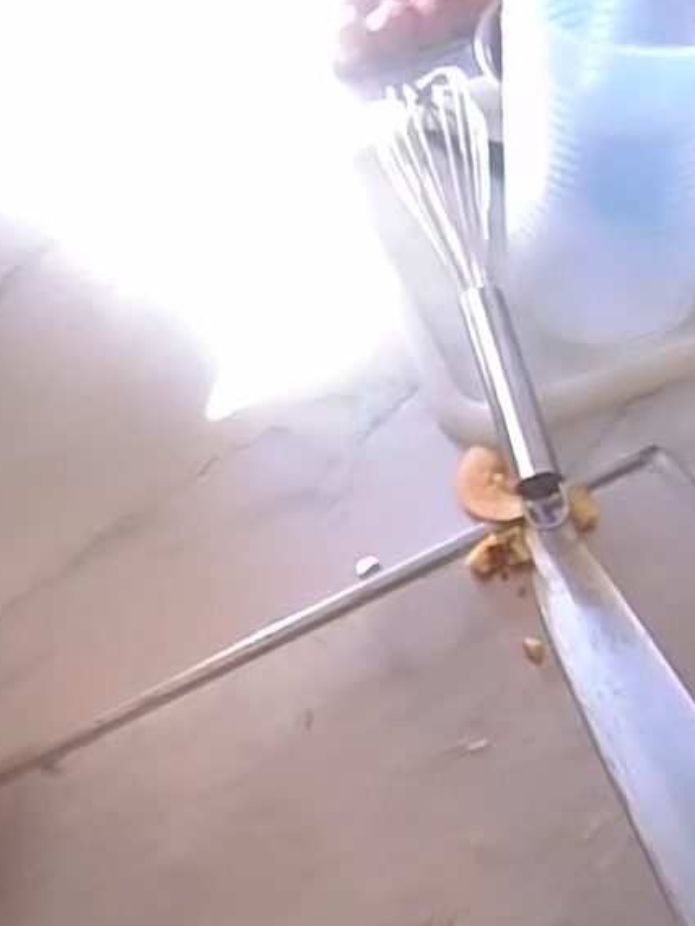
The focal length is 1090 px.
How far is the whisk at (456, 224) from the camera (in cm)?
62.4
